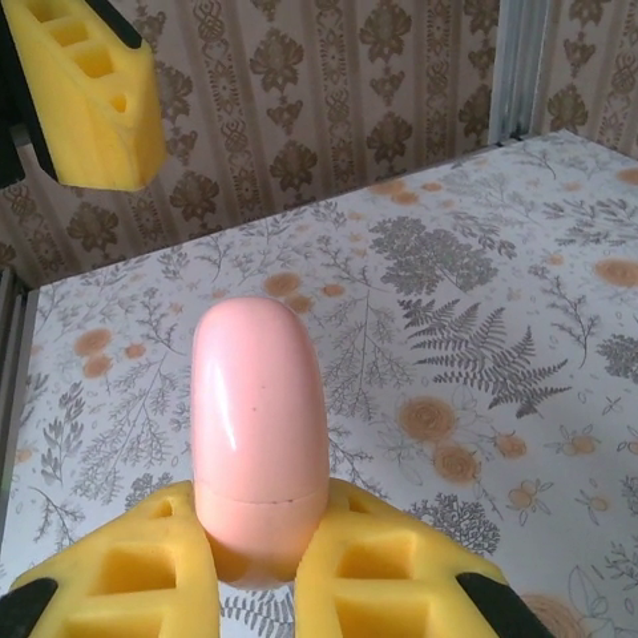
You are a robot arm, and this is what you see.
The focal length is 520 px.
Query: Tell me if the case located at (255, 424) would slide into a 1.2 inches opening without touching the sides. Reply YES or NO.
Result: YES.
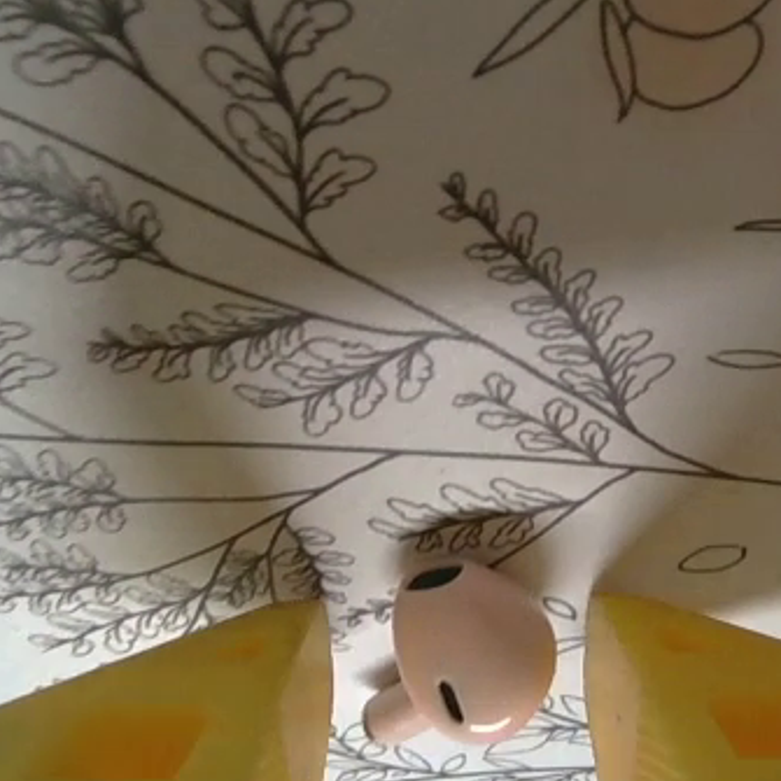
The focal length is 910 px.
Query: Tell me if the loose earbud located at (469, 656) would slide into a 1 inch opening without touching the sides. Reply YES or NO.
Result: YES.
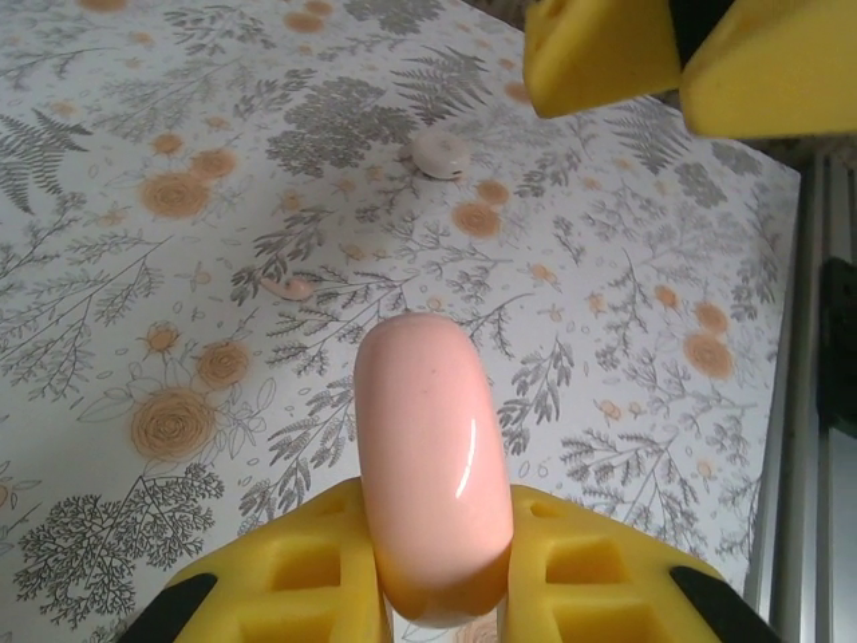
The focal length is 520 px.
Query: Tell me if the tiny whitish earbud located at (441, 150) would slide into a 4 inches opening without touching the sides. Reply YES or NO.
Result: YES.
